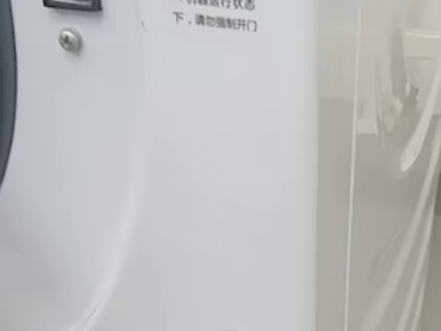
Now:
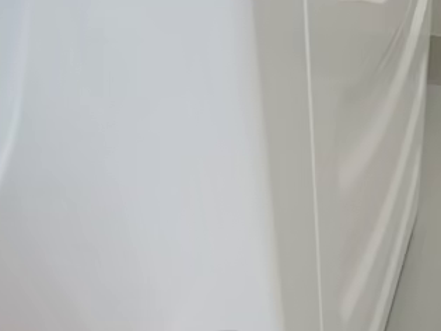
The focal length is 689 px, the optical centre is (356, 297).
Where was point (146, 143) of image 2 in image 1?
[211, 319]
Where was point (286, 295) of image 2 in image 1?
out of view
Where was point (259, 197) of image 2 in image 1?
out of view
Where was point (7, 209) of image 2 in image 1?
out of view
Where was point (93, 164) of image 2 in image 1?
out of view
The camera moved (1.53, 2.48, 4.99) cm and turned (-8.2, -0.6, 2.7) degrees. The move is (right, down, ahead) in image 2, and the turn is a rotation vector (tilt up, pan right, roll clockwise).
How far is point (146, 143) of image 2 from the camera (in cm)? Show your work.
Same point in image 1: (211, 319)
Lens distortion: small
Corrected for the turn = (211, 319) rotated by (8.2, 0.6, -2.7) degrees = (217, 227)
Parallax in y = 227 - 143 = 84 px
Pixels from centre = 227 - 297 = -70 px
Depth = (focal length * move down - pixels from centre * move ahead) / parallax = (689 * 2.48 - (-70) * 4.99) / 84 = (1708.72 - (-349.3)) / 84 = 2058.02 / 84 = 24.5 cm
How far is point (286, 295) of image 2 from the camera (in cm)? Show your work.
Same point in image 1: out of view, so can't triangulate
Depth ~ 28.9 cm
